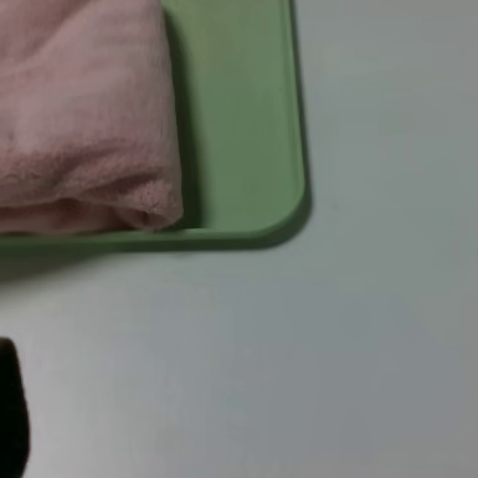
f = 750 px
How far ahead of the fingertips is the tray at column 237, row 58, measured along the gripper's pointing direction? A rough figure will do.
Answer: Close to 37 centimetres.
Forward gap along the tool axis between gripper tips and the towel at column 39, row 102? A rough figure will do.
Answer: 26 centimetres along the approach axis.
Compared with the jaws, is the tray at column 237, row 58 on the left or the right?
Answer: Left, as far as I can tell.
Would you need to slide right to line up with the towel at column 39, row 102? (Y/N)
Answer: N
